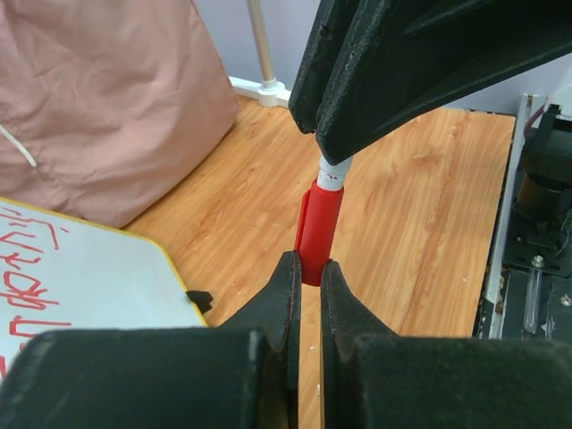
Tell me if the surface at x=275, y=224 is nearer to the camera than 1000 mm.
yes
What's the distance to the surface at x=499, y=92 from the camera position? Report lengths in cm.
68.4 cm
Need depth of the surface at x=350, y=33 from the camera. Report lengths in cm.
9.5 cm
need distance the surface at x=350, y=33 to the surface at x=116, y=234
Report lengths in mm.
426 mm
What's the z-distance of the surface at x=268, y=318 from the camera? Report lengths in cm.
8.6 cm
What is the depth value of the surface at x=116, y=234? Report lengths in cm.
45.8 cm
